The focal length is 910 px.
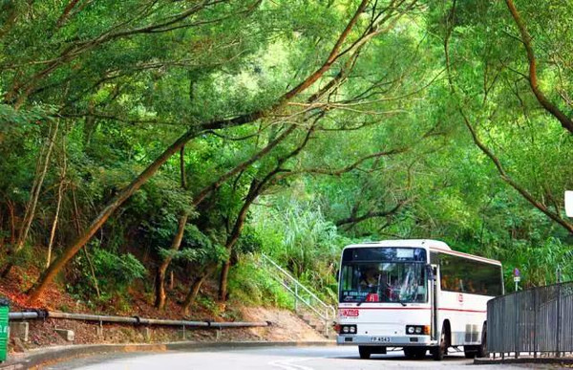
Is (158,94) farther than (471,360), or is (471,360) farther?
(471,360)

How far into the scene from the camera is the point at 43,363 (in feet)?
57.4

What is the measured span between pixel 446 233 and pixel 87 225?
2254cm

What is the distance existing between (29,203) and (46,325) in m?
2.92

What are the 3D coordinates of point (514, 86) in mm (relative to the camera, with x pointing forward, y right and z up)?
(25062, 6241, 2695)

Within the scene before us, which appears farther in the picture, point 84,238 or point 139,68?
point 84,238

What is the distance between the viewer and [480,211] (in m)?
41.3

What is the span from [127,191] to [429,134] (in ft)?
34.9

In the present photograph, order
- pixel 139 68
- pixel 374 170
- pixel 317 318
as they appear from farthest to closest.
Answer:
pixel 317 318
pixel 374 170
pixel 139 68

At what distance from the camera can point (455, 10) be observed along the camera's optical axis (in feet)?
67.8

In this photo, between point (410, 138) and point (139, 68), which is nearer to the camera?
point (139, 68)

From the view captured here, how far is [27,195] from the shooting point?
2202cm

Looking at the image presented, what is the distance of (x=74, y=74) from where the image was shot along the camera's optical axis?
18.5 meters

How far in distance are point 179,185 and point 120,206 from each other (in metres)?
1.84

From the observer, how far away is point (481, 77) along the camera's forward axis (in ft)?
81.7

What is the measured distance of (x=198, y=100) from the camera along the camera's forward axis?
855 inches

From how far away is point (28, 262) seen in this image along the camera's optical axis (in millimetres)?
24203

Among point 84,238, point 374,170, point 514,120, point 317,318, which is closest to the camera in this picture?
point 84,238

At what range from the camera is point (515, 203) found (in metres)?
42.6

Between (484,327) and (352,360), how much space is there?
7816 mm

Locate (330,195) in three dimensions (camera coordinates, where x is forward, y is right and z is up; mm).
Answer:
(43844, 2129, -504)

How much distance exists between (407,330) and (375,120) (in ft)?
22.1

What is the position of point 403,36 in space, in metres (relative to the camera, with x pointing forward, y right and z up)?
(26.84, 3.43, 4.34)
